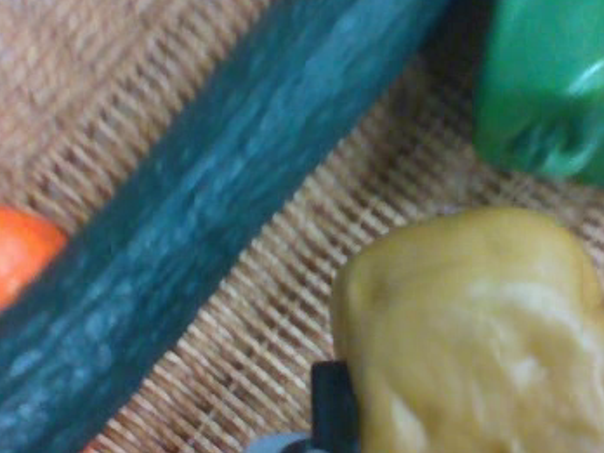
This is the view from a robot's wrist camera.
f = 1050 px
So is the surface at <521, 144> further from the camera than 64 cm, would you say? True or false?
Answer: false
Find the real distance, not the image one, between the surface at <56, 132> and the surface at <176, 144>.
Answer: roughly 8.1 cm
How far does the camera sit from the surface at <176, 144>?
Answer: roughly 24.3 cm
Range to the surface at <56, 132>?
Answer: roughly 31.1 cm
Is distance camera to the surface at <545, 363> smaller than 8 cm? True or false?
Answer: false
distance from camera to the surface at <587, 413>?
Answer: roughly 15.5 cm
